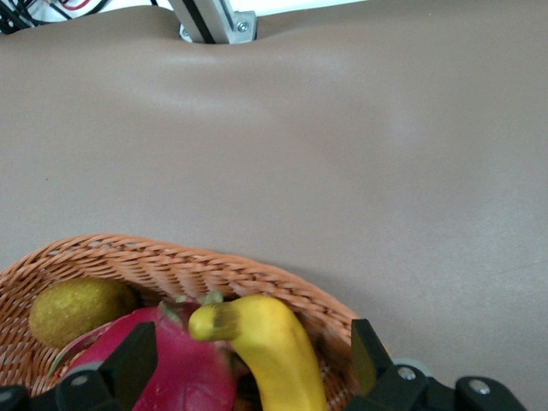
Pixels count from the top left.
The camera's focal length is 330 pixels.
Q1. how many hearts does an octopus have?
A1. An octopus has three hearts.

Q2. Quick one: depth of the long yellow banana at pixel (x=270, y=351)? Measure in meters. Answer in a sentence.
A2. I'd say 0.184 meters.

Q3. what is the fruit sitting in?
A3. A woven wicker basket

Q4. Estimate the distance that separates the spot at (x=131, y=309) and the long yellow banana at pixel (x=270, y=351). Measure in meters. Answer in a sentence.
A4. I'd say 0.126 meters.

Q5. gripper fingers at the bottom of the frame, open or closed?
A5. Open

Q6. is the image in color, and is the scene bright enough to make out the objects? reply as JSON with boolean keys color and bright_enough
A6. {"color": true, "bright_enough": true}

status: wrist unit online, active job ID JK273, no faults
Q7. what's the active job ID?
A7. JK273

